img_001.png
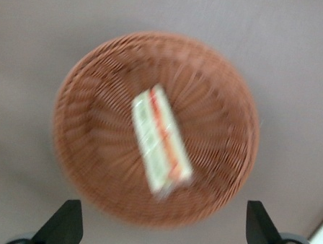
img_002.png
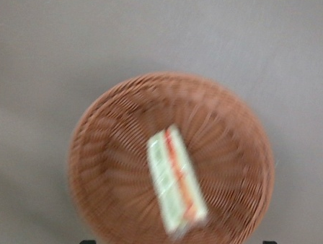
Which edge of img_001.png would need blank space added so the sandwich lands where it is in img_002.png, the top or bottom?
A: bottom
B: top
B: top
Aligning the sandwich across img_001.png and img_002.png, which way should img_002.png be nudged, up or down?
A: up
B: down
A: up
